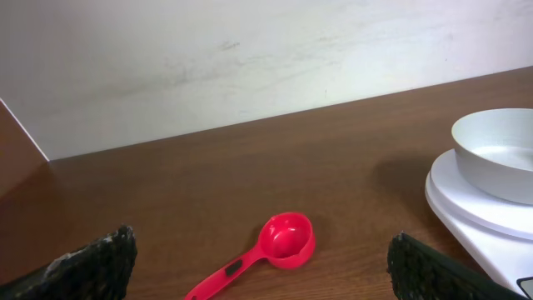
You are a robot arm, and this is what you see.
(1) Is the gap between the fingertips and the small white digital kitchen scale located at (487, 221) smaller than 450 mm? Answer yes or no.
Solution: Yes
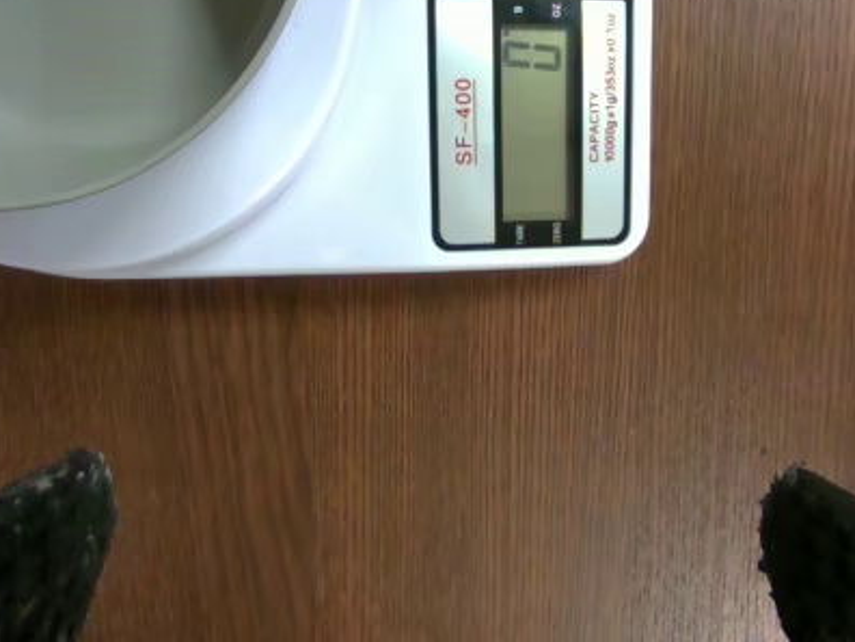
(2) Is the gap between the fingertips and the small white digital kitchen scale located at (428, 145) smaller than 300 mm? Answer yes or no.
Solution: Yes
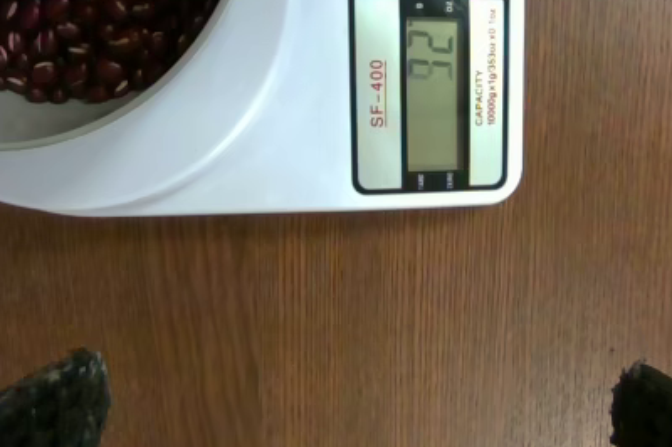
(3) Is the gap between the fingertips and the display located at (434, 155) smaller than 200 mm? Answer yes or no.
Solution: Yes
